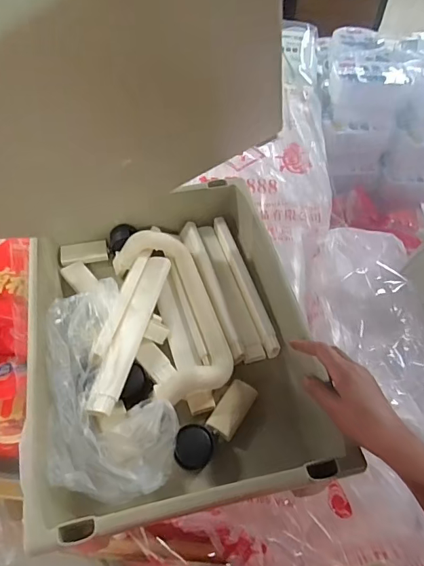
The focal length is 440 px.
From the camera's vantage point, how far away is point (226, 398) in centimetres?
54.5

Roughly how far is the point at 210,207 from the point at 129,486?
16.73 inches

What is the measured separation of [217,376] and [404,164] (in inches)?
34.18

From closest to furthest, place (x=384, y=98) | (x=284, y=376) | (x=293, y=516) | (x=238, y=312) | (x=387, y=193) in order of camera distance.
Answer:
(x=293, y=516) → (x=284, y=376) → (x=238, y=312) → (x=384, y=98) → (x=387, y=193)

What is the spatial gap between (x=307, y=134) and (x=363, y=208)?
257 millimetres

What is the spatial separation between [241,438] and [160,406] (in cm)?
11.7

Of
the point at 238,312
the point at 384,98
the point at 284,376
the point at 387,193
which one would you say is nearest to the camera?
the point at 284,376

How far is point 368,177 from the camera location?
115.2 cm

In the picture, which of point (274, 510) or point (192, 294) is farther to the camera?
point (192, 294)

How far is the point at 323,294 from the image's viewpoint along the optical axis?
699 mm

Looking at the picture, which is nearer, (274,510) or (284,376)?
(274,510)

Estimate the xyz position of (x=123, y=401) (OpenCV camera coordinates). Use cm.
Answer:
(-10.9, 14.6, 53.7)

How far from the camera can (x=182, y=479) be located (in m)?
0.501

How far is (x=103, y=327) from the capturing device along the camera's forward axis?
1.822 feet

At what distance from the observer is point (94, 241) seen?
0.705 meters

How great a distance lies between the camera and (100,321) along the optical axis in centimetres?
55.7

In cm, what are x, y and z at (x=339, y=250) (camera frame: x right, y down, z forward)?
(21.5, -5.4, 73.7)

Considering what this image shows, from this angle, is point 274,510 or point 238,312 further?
point 238,312

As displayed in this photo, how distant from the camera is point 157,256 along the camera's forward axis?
2.186ft

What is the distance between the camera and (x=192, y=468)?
50.9 centimetres

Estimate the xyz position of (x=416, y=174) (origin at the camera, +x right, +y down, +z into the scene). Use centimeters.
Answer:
(53.1, -28.0, 113.2)

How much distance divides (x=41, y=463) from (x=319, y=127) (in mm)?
869

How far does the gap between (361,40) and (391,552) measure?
1.201 meters
